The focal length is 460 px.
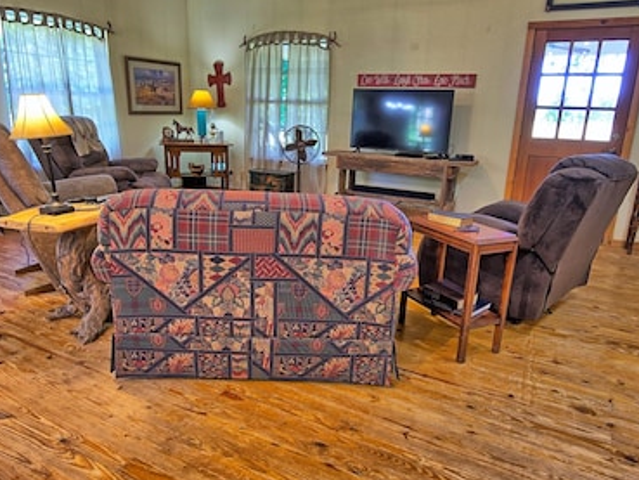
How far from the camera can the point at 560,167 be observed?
2.42m

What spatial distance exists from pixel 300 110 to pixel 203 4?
77.5 inches

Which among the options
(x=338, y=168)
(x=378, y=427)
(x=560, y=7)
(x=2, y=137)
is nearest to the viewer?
(x=378, y=427)

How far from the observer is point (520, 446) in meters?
1.68

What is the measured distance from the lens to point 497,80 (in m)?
4.50

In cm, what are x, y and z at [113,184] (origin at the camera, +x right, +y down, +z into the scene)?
(-164, -44, 369)

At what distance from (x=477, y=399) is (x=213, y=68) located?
5.44 m

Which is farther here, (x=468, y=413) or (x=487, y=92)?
(x=487, y=92)

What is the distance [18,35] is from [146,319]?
3864 millimetres

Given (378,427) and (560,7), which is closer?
(378,427)

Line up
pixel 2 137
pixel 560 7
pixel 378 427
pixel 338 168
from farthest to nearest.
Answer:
pixel 338 168 > pixel 560 7 > pixel 2 137 > pixel 378 427

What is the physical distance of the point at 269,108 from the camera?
5723 millimetres

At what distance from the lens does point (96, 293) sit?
238cm

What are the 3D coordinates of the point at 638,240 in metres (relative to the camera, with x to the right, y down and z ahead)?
(2.93, 0.00, 4.23)

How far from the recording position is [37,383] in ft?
6.47

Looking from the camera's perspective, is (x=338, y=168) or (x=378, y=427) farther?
(x=338, y=168)

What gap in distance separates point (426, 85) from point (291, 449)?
4.16 metres

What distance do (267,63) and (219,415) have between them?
4761mm

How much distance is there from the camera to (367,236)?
1.73 m

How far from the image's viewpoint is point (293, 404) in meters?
1.87

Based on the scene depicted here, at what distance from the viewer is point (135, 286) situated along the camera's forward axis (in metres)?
1.81

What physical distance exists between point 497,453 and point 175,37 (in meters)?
6.00

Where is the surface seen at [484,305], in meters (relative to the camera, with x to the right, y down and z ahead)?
(0.84, 0.33, 2.35)
